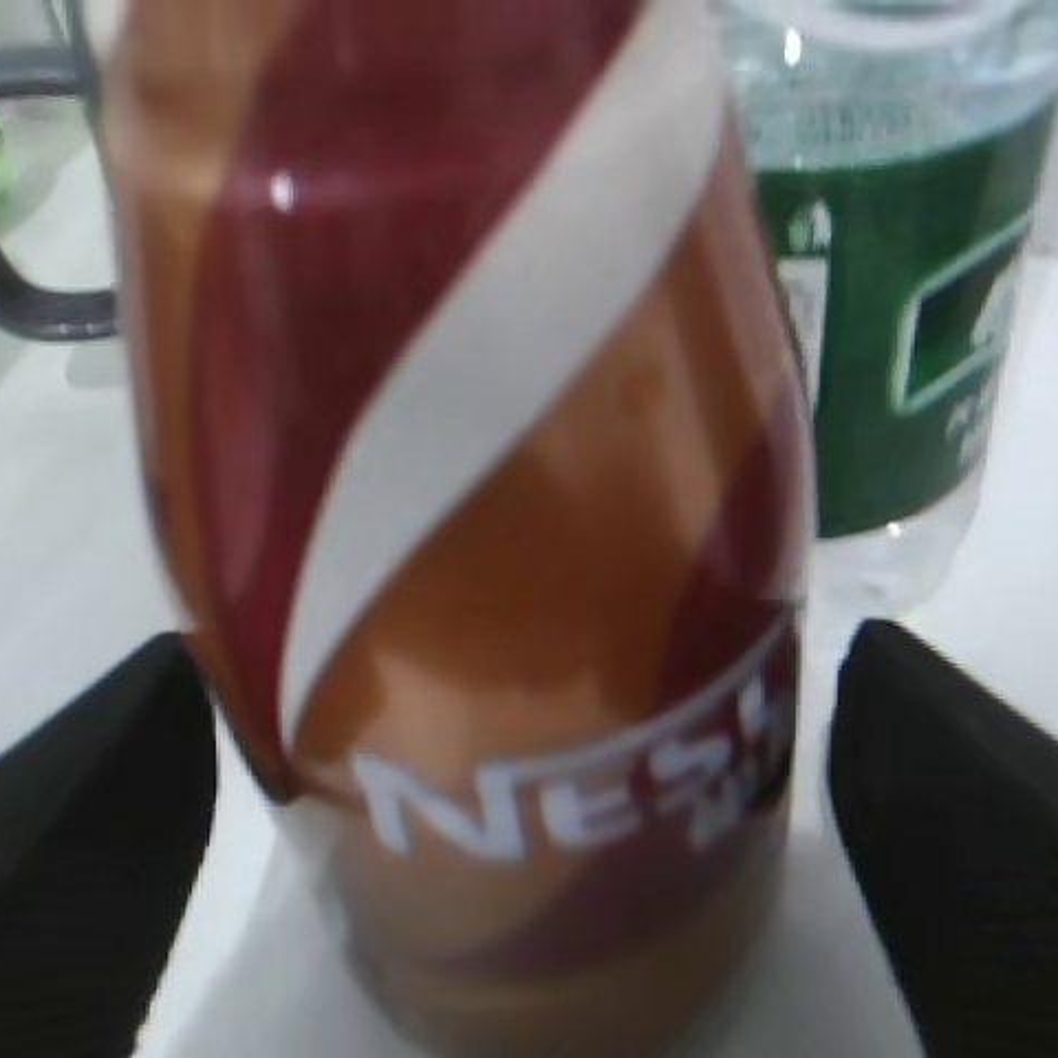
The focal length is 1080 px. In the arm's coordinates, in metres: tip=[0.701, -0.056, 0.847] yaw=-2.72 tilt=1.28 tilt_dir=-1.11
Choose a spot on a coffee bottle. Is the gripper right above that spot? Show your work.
Coffee bottle: at (488, 508)
Where the gripper would land: (558, 875)
Gap right in the picture ≈ 0.003 m
Gap up in the picture ≈ -0.020 m (measured in the arm's xy plane; from this camera angle, the point appears above the landing spot)
Picture right, in the arm's axes = (cos(yaw), sin(yaw)) = (cos(-2.72), sin(-2.72)) = (-0.912, -0.409)
Picture up, in the arm's axes = (-sin(yaw), cos(yaw)) = (0.409, -0.912)
Move = gap right × picture right + gap up × picture up = 0.003 × (-0.912, -0.409) + (-0.020) × (0.409, -0.912) = (-0.011, 0.017) m
Goal = tip + move = (0.701, -0.056) + (-0.011, 0.017) = (0.690, -0.039) m
Length of the move = √((-0.011)² + 0.017²) = 0.02025 m
Lined up (within 0.02 m)? 0.02025 ≥ 0.02, so no
